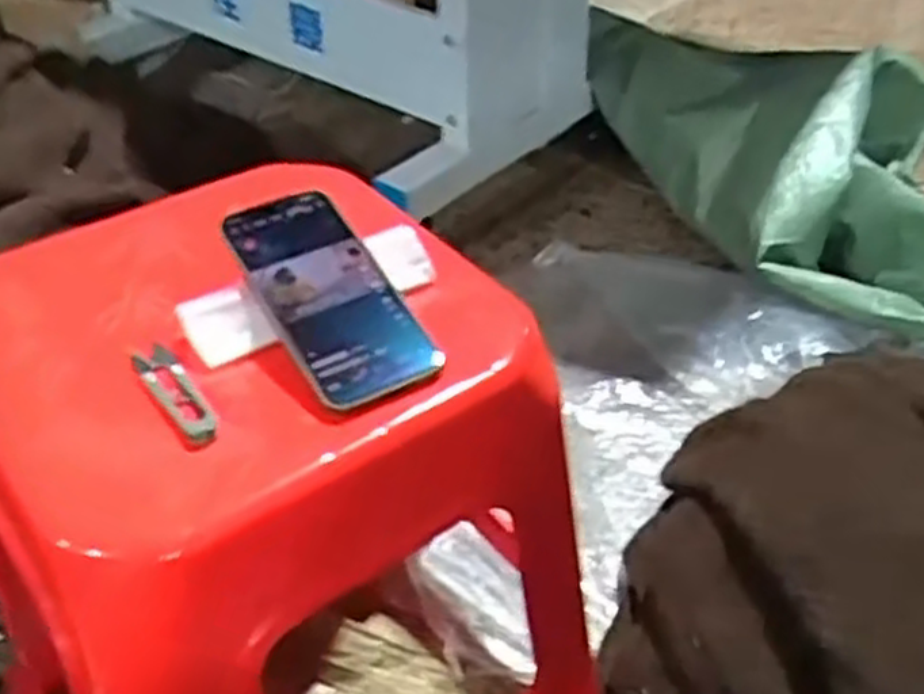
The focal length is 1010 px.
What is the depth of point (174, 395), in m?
0.562
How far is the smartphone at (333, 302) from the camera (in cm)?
59.7
